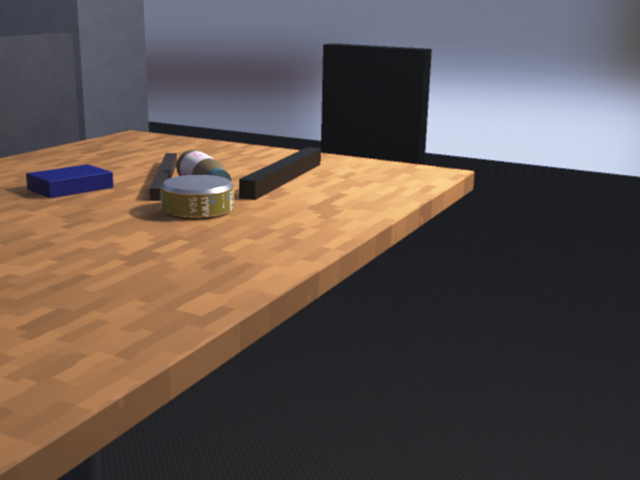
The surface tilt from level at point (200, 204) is 90 degrees.
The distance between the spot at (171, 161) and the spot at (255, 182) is 7.8 inches.
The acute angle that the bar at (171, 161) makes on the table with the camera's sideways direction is 85 degrees.
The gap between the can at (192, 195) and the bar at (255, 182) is 1.3 inches.
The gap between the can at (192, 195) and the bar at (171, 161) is 0.9 inches.
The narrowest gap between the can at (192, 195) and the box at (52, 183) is 4.7 inches.
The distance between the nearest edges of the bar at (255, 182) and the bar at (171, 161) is 3.7 inches.
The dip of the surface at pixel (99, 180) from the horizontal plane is 90 degrees.
